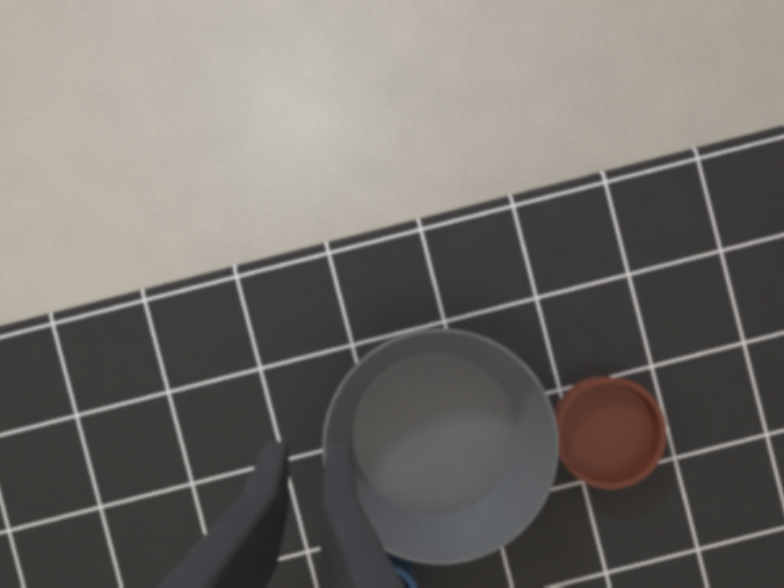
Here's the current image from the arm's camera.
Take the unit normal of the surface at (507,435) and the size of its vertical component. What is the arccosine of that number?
2°
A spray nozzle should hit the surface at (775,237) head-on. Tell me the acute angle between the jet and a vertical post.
0°
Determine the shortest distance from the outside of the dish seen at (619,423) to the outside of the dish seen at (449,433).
14 mm
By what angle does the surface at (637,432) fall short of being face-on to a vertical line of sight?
0°
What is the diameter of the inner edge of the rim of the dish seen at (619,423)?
58 mm
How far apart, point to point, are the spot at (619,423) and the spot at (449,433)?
101 mm
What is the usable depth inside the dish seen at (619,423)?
9 mm
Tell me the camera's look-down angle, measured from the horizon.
87°
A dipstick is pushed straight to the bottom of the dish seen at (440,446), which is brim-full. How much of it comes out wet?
30 mm
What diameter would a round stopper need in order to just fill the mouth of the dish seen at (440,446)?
124 mm
